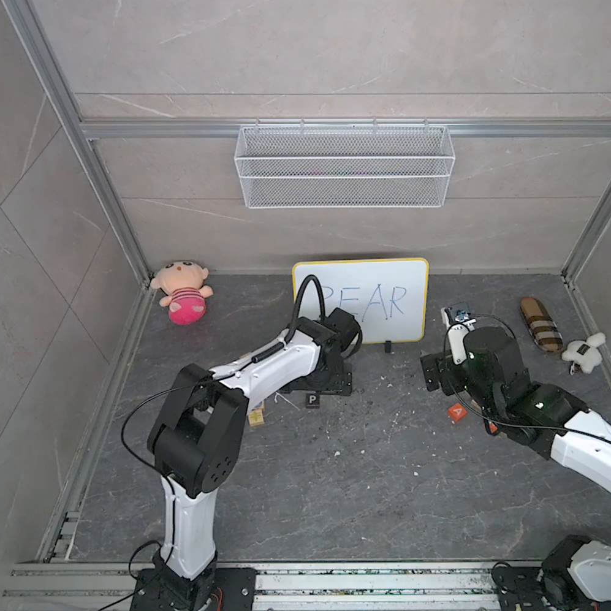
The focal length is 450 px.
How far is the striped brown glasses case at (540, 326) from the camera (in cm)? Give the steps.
Physical size ≈ 16.7 cm
Edge pixels: (523, 297), (557, 354)
Size in pixels = sqrt((557 - 523)^2 + (354 - 297)^2) = 66 px
Depth = focal length * physical size / size in pixels = 450 * 16.7 / 66 = 113.9 cm
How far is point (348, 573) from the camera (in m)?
0.78
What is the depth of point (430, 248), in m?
1.21
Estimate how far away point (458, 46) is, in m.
0.82
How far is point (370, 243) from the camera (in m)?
1.19
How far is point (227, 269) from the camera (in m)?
1.26
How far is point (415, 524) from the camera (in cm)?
82.7
